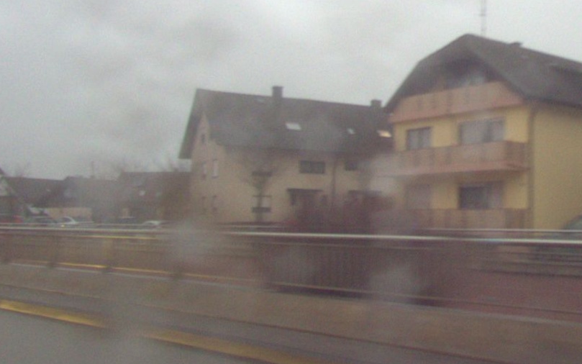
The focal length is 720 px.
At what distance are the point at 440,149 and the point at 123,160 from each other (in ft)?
52.6

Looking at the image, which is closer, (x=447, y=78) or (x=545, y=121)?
(x=545, y=121)

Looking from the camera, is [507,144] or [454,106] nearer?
[507,144]

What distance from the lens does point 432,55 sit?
34031mm

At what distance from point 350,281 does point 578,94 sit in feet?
89.0

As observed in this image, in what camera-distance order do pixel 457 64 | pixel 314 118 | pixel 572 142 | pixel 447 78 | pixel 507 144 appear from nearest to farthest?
1. pixel 507 144
2. pixel 572 142
3. pixel 457 64
4. pixel 447 78
5. pixel 314 118

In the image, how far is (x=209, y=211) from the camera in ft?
190

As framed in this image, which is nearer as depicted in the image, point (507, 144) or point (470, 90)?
point (507, 144)

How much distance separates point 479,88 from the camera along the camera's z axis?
3114 cm

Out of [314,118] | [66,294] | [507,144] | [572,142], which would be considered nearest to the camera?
[66,294]

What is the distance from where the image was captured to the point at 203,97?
58.7 metres

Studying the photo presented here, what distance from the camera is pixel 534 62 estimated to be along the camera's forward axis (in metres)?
34.0

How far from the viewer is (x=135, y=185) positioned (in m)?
37.5

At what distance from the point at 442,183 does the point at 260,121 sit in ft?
84.4

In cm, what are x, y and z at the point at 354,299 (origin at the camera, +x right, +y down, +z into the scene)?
(78, 140, 876)

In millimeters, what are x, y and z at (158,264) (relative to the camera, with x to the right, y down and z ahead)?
(-1830, 1160, 10896)

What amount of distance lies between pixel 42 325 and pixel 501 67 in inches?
972

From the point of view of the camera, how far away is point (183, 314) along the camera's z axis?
9.64 m

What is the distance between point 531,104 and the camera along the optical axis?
1159 inches

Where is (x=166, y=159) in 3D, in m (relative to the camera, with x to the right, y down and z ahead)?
(-5.12, -0.92, 32.42)

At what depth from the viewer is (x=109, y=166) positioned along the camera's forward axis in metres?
37.1

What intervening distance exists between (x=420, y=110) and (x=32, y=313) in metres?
25.6

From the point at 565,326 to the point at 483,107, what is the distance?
59.3 ft
